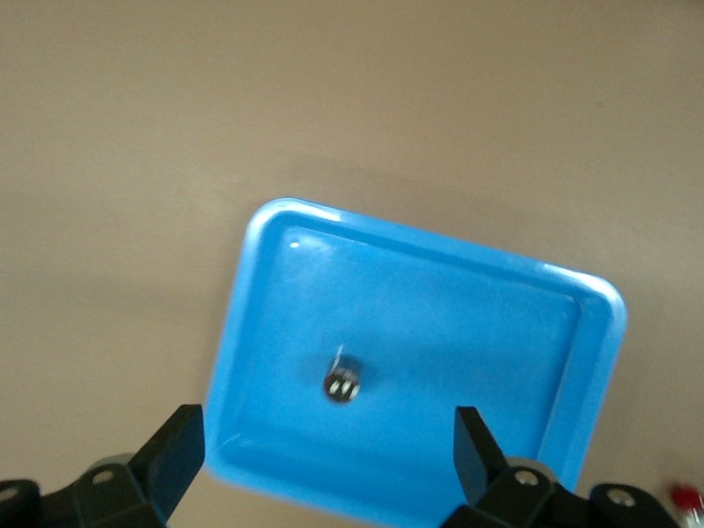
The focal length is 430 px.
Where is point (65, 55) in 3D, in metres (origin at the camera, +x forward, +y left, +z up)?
(0.384, 0.263, 0.194)

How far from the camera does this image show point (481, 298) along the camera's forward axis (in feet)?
1.276

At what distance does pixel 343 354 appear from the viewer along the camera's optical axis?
1.303 feet

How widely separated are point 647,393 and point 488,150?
0.883 feet

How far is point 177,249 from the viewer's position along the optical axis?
1.294ft

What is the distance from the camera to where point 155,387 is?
40.6 centimetres

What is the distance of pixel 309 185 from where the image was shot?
0.386 m

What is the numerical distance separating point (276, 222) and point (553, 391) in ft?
0.972

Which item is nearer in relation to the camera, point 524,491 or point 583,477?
point 524,491

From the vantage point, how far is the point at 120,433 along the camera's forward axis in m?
0.410

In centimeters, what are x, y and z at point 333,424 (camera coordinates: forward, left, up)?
(40.3, 2.0, -14.7)

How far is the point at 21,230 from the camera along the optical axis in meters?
0.397

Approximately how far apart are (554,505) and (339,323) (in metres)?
0.303

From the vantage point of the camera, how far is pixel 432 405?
398 millimetres

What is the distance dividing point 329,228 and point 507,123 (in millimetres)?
184

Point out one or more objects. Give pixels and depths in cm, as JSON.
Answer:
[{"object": "capacitor", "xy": [343, 380], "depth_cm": 35.2}, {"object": "tray", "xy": [462, 319], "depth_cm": 39.1}]

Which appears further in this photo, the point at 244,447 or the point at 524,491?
the point at 244,447
